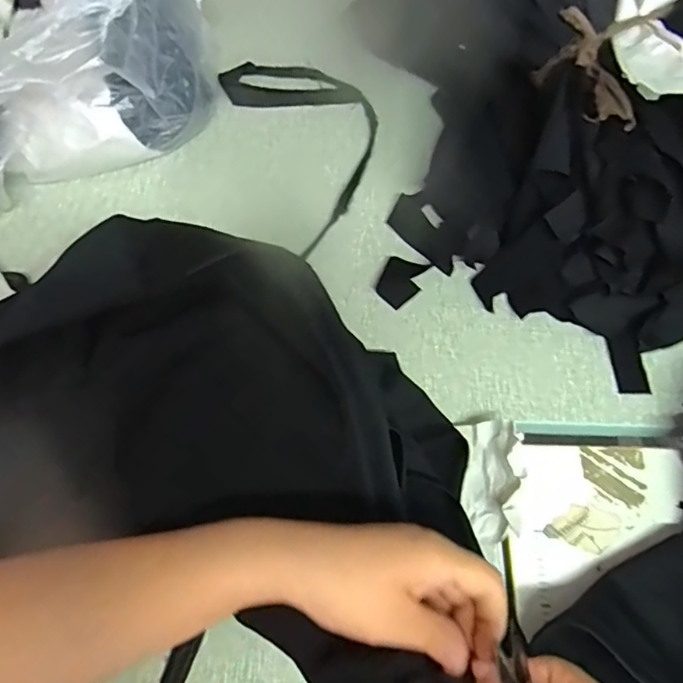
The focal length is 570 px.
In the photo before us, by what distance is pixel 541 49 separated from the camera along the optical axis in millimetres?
480

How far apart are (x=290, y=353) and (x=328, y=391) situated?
0.039m

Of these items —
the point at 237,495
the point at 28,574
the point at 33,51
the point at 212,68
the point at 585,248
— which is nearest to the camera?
the point at 28,574

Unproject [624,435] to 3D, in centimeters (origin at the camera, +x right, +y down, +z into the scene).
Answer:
(22.7, 7.6, 45.6)

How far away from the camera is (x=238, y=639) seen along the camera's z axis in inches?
15.25

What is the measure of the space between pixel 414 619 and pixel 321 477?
0.366 ft

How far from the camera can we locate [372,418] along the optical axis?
0.411 m

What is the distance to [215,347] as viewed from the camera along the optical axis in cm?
39.7

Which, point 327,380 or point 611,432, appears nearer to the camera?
point 327,380

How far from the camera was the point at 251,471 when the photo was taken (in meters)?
0.382

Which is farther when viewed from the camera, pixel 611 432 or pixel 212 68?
pixel 212 68

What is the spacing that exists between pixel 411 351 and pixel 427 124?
0.879 feet

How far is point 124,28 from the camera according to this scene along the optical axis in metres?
0.468

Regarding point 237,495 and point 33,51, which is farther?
point 33,51

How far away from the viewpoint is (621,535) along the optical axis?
418 mm

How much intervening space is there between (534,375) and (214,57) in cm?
48.4

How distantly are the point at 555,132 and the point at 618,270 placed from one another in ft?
0.434

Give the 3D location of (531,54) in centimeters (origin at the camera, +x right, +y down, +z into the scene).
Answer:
(16.4, -24.8, 48.9)

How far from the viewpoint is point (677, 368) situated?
0.491 m

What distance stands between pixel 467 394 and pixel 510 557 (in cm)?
13.0

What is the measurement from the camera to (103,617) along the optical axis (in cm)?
29.3

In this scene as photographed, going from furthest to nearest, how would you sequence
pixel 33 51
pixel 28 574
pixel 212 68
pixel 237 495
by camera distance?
pixel 212 68, pixel 33 51, pixel 237 495, pixel 28 574

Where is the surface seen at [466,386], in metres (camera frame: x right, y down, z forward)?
(0.105, 0.038, 0.477)
